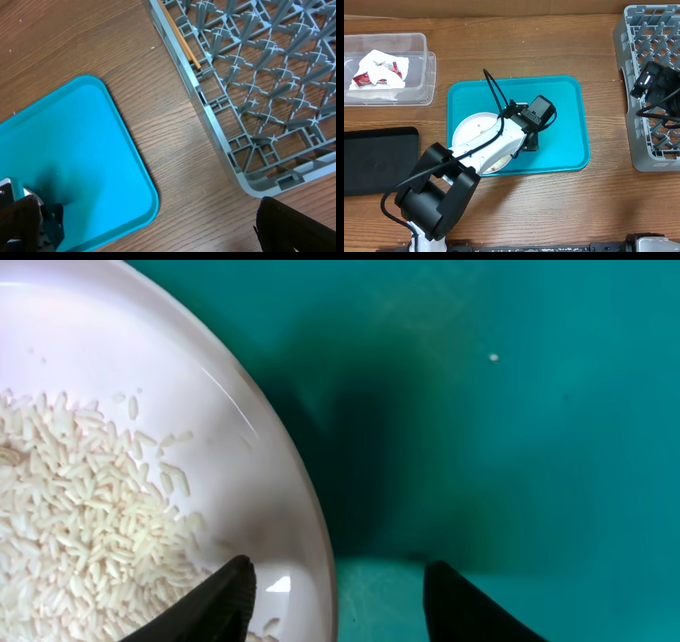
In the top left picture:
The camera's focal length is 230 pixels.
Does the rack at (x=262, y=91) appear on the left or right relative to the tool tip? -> Right.
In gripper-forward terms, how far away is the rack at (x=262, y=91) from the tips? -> 286 mm.
